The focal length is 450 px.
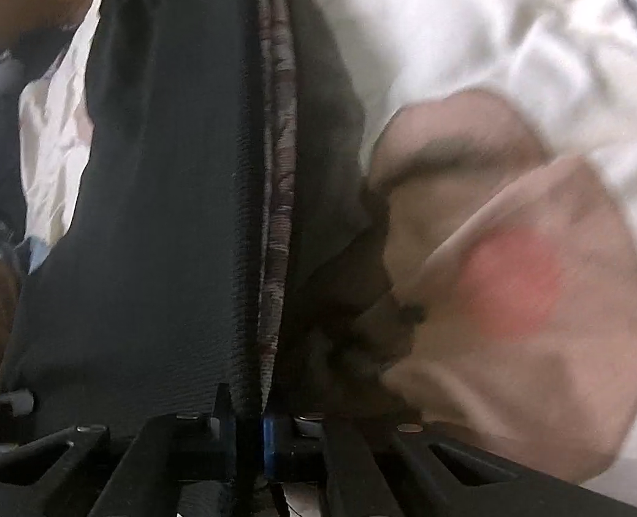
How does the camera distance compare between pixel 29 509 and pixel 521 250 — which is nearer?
pixel 29 509

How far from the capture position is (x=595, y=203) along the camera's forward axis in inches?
4.61

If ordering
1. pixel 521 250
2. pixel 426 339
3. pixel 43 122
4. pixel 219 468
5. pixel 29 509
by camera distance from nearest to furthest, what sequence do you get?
pixel 29 509
pixel 219 468
pixel 521 250
pixel 426 339
pixel 43 122

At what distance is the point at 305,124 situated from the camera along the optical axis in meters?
0.206

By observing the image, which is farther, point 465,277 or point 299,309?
point 299,309

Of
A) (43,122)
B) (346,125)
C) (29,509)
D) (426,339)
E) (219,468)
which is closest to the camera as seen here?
(29,509)

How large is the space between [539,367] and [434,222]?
0.208 ft

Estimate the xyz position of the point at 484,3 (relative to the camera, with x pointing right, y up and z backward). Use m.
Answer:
(0.066, 0.097, -0.146)

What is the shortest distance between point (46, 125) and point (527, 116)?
701 mm

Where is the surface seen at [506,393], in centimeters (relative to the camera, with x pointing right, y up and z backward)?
(6.2, -4.2, -13.4)

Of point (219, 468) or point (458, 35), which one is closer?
point (219, 468)

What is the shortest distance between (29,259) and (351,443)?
69.2cm

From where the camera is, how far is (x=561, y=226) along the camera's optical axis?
0.410 feet

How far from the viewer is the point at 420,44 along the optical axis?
0.166 m

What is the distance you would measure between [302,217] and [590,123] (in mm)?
127

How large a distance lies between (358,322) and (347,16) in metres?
0.140

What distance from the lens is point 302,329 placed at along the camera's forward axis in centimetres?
19.5

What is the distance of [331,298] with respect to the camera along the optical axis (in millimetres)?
191

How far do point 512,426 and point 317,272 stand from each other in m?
0.104

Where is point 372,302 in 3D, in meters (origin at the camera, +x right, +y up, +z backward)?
(0.021, -0.017, -0.178)

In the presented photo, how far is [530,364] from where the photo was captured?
13.1 cm

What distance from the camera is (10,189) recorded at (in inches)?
25.91

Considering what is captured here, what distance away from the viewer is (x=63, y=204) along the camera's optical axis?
1.697ft
